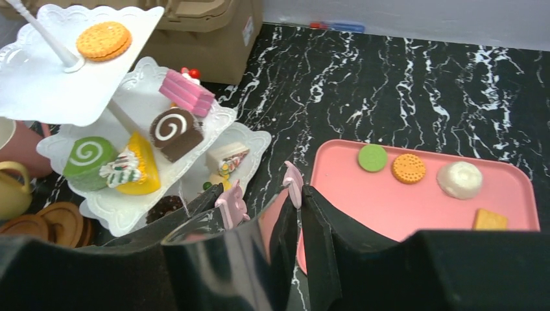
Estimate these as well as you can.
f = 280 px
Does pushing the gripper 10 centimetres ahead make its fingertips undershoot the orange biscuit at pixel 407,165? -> yes
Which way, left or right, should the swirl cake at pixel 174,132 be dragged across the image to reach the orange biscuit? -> right
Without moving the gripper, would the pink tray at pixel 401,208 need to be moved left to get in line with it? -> yes
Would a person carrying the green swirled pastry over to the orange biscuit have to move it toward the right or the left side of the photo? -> right
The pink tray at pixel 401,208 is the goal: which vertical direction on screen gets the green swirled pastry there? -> down
